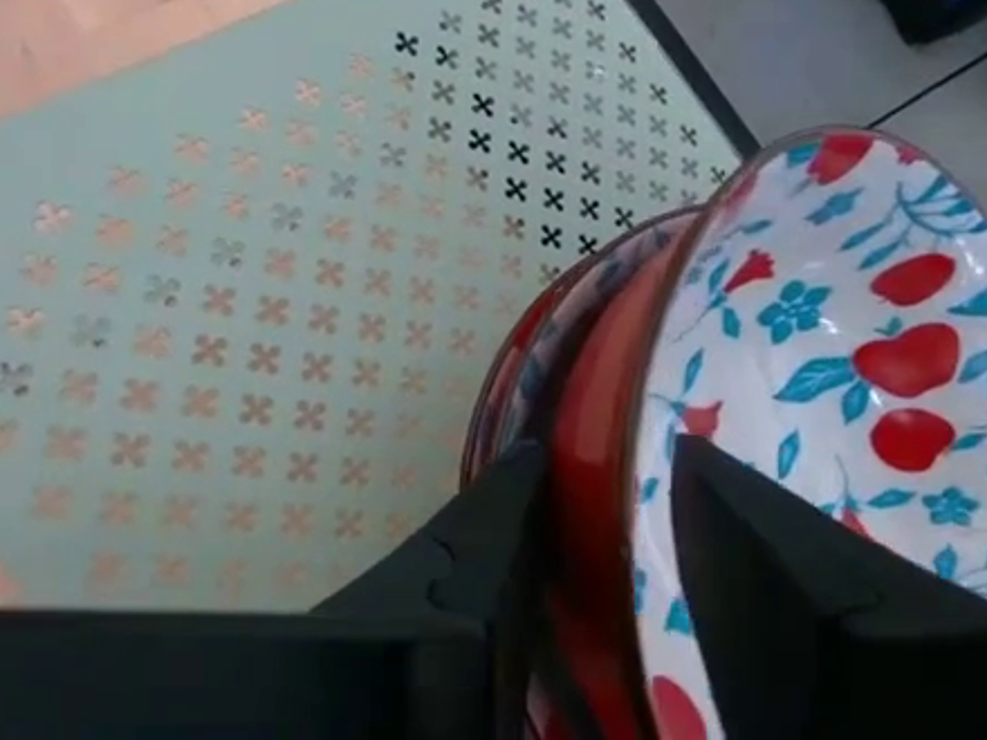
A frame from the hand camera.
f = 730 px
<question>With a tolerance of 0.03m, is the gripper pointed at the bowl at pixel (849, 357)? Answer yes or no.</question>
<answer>No</answer>
